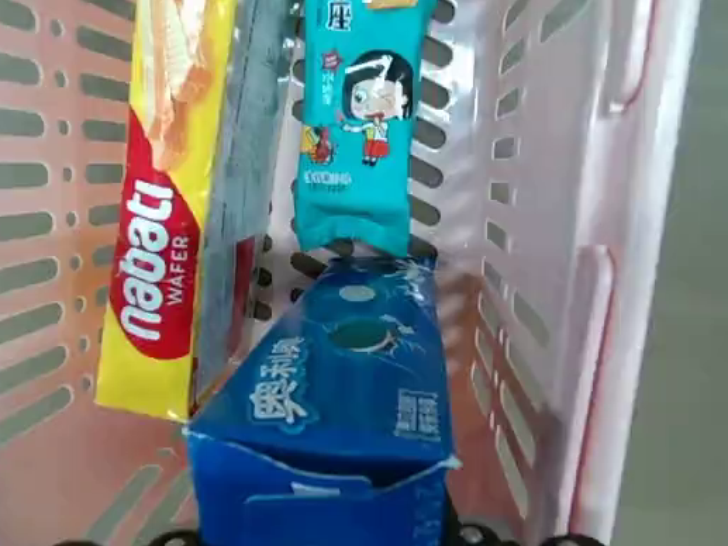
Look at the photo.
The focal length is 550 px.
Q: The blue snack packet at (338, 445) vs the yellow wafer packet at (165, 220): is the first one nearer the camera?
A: yes
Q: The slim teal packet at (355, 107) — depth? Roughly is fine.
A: The camera is separated from the slim teal packet at (355, 107) by 9 in.
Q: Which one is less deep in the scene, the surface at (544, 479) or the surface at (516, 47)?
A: Depth-wise, of the surface at (544, 479) and the surface at (516, 47), the nearer is the surface at (544, 479).
